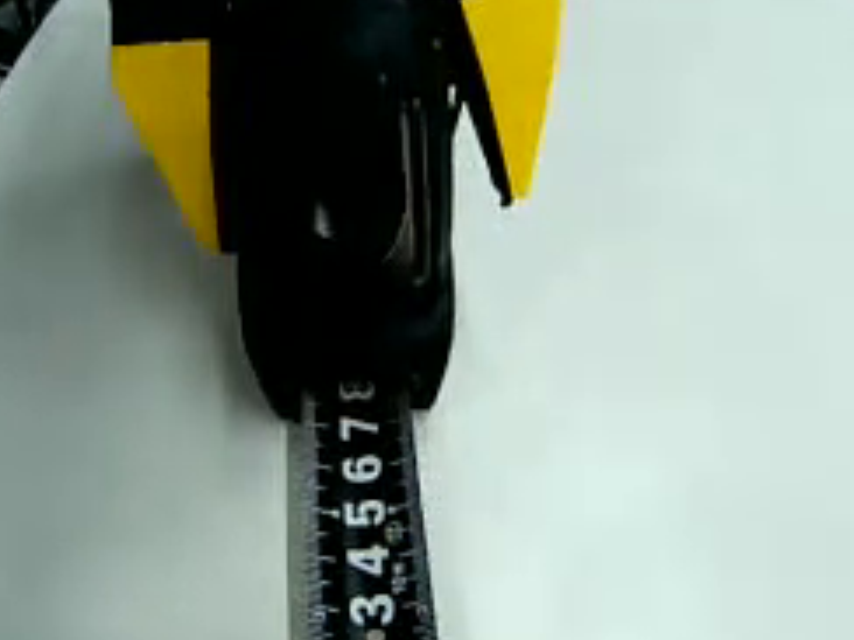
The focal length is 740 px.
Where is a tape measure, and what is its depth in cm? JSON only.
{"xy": [372, 631], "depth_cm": 12.5}
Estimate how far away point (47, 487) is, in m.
0.156
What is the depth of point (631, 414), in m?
0.162
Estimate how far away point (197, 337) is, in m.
0.181
